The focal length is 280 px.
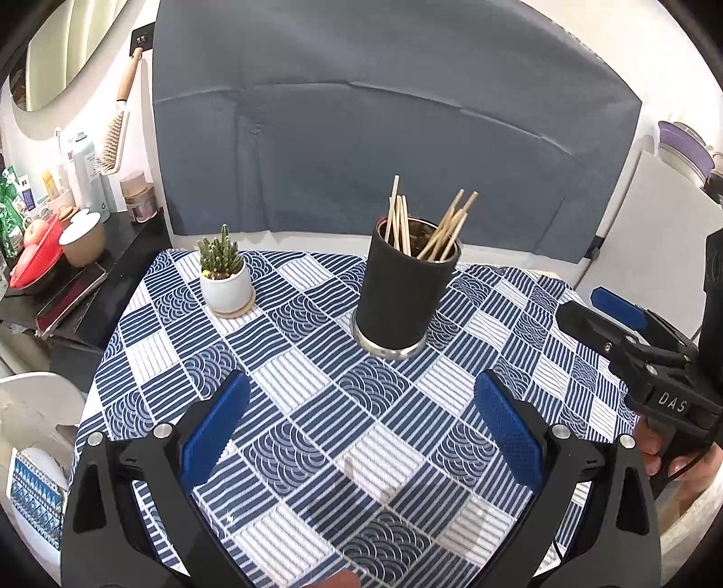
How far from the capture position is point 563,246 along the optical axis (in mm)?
658

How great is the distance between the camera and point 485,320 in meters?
0.463

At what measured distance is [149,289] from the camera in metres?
0.393

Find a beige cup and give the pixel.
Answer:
(84, 238)

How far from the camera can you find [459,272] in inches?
21.96

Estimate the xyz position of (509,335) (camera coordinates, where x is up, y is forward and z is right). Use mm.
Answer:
(-72, 440, 264)

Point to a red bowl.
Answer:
(34, 267)

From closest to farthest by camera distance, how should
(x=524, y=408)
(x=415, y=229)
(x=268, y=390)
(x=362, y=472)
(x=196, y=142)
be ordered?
(x=524, y=408)
(x=362, y=472)
(x=268, y=390)
(x=415, y=229)
(x=196, y=142)

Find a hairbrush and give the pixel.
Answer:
(115, 136)

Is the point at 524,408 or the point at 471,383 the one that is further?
the point at 471,383

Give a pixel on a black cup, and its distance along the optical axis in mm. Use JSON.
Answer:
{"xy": [403, 296], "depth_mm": 312}

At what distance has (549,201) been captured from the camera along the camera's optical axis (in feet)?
1.814

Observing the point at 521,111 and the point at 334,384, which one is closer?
the point at 334,384

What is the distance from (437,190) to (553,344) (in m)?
0.389

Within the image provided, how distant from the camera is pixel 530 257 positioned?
673 millimetres

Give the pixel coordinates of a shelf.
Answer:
[86, 290]

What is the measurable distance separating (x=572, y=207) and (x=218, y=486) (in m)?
0.921

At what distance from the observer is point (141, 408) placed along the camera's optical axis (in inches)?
9.84

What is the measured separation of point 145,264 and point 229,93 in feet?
1.176

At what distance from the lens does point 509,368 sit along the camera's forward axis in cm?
38.8

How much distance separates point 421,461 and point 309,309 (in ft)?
0.880

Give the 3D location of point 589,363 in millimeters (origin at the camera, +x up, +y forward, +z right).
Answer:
(-141, 414, 471)
